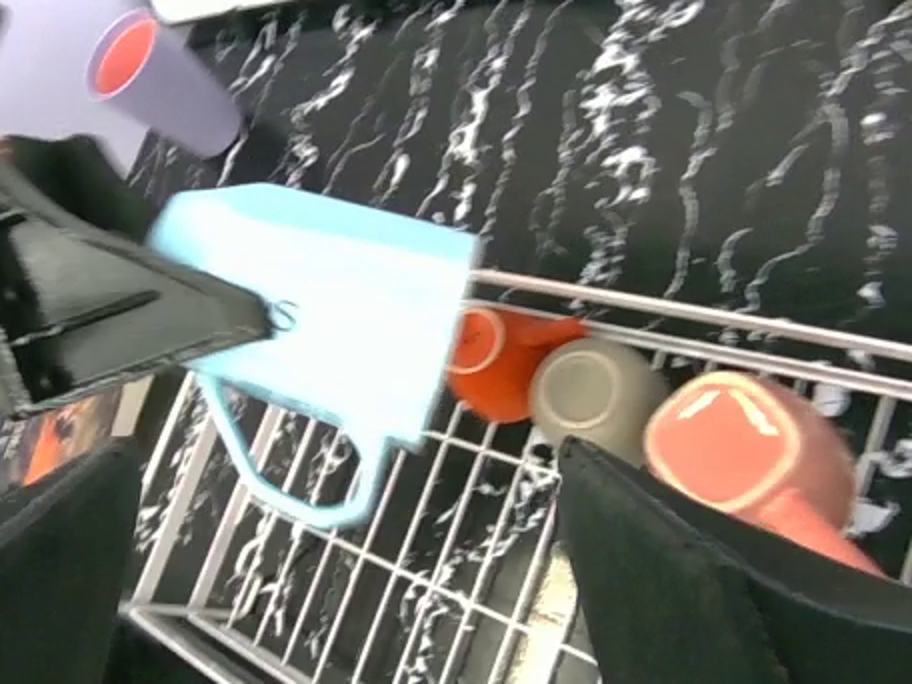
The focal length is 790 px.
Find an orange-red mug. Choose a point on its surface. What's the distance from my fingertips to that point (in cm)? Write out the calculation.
Where the fingertips would meet: pixel (342, 459), depth ≈ 14.9 cm
Orange-red mug: pixel (501, 347), depth ≈ 41.4 cm
Forward = object depth - fingertip depth = 41.4 - 14.9 = 26.5 cm
Right of the fingertips ≈ 8.0 cm
Down from the fingertips ≈ -2.4 cm
Straight-line distance = √(forward² + right² + down²) = √(26.5² + 8.0² + (-2.4)²) = 27.8 cm
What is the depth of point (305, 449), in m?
0.590
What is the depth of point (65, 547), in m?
0.113
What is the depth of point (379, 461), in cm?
26.2
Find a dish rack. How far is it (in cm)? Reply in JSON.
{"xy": [427, 629], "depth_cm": 49.5}
